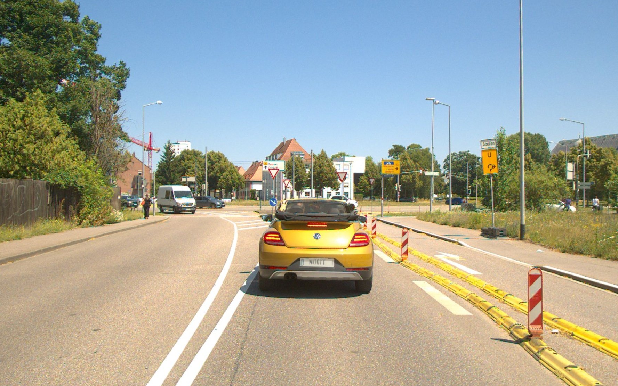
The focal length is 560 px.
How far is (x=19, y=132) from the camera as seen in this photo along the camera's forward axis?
28255mm

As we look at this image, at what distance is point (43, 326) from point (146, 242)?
12.7 m

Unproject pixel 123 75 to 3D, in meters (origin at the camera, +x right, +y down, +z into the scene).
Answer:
(-13.60, -8.21, 41.40)

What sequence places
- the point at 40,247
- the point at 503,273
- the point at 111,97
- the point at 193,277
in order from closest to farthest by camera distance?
1. the point at 193,277
2. the point at 503,273
3. the point at 40,247
4. the point at 111,97

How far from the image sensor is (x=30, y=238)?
20.1m

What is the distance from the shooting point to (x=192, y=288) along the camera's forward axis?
927cm

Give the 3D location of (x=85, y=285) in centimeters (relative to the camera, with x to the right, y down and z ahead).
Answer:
(-397, 156, 1004)

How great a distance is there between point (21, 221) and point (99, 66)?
74.1ft

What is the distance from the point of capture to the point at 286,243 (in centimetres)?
812

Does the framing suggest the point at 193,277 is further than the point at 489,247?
No

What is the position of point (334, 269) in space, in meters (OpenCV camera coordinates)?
(0.37, 1.07, 8.22)

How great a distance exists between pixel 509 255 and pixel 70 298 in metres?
11.1

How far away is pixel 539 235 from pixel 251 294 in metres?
13.1

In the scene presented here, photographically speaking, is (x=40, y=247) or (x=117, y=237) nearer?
(x=40, y=247)

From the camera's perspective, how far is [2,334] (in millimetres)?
6573

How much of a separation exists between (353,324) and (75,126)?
3144 centimetres

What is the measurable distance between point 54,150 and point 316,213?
75.9ft

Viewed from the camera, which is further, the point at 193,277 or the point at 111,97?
the point at 111,97

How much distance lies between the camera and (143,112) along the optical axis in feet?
172

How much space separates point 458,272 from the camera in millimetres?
11042

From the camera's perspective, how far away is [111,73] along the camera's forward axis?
137 feet

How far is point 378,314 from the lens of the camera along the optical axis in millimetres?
7163

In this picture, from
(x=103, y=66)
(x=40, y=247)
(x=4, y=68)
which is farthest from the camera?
(x=103, y=66)
